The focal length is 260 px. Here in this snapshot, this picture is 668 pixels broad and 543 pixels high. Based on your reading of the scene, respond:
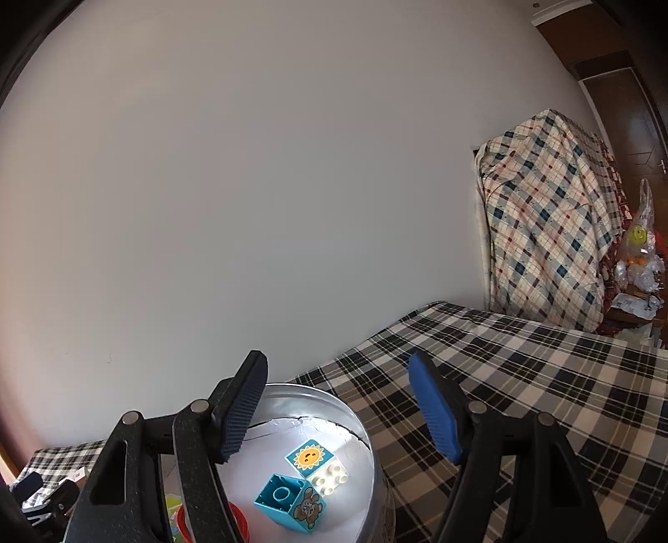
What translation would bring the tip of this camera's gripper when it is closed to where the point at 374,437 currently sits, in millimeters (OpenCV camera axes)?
(36, 108, 86)

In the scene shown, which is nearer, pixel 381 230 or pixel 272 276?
pixel 272 276

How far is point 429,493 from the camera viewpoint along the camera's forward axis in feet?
0.439

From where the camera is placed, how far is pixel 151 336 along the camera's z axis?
0.330 m

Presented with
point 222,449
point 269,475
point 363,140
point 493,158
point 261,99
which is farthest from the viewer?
point 493,158

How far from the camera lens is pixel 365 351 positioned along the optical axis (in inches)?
15.78

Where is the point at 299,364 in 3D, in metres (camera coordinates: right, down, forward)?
(-0.062, 0.127, 0.410)

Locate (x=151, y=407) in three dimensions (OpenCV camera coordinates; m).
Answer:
(-0.326, 0.211, 0.328)

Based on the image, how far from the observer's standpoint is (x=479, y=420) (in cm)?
6.3

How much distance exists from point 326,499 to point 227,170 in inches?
16.99

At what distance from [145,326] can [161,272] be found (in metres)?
0.093

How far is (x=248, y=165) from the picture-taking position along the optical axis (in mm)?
356

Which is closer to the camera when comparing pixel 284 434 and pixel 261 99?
pixel 284 434

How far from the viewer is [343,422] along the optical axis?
0.211 m

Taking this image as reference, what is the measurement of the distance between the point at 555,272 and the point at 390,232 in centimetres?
38.1

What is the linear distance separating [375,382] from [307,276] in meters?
0.193

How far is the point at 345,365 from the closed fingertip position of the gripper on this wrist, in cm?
26.4

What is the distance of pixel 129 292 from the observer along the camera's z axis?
0.314 metres

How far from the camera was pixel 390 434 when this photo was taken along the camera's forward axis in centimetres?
21.2

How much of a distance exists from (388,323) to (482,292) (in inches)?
10.55

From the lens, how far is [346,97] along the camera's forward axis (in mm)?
390

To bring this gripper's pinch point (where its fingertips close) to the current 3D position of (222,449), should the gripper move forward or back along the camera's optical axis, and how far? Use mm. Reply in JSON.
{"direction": "back", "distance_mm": 70}

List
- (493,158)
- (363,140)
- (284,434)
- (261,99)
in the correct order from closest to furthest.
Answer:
(284,434), (261,99), (363,140), (493,158)

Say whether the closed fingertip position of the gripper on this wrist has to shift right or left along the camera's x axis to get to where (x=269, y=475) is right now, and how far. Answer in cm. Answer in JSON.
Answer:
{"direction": "left", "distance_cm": 6.5}

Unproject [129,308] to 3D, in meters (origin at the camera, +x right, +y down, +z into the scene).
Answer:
(-0.335, 0.033, 0.315)

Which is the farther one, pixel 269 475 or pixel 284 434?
pixel 284 434

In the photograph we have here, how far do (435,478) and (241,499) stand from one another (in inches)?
6.80
